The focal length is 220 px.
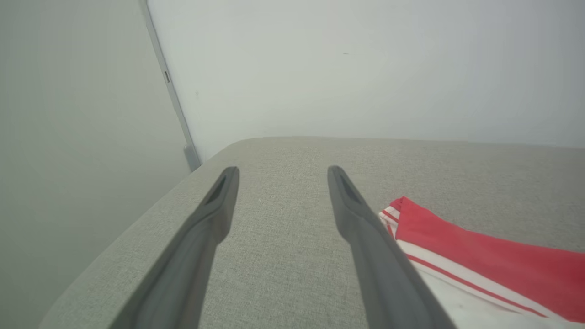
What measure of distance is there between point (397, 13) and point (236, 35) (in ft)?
1.459

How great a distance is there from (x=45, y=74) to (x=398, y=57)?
85.0cm

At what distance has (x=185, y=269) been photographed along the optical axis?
6.4 cm

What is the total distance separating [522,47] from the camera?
18.58 inches

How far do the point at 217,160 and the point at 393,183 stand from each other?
36.0 centimetres

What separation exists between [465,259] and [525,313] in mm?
53

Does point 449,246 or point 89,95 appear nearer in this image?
point 449,246

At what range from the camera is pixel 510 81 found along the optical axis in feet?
1.668

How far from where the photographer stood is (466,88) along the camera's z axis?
54.5 centimetres

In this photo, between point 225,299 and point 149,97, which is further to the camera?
point 149,97

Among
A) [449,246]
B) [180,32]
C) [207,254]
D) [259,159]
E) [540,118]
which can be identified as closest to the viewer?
[207,254]

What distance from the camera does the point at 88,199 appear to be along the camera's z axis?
1.966 ft

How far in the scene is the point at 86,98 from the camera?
57.0 cm

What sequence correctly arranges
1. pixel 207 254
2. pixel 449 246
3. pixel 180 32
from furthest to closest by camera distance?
pixel 180 32, pixel 449 246, pixel 207 254

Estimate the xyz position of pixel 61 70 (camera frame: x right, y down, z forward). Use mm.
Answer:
(-563, -210, 510)

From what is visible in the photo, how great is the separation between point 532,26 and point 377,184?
0.528 metres

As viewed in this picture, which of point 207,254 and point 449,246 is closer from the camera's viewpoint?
point 207,254

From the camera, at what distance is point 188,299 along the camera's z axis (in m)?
0.062

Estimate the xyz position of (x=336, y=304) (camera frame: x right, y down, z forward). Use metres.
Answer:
(0.039, 0.133, 0.197)

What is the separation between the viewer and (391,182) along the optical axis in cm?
32.8

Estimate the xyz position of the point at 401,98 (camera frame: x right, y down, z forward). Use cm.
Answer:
(29.6, -16.0, 60.3)

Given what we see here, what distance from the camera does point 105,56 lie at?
1.978 ft

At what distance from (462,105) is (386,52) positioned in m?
0.239
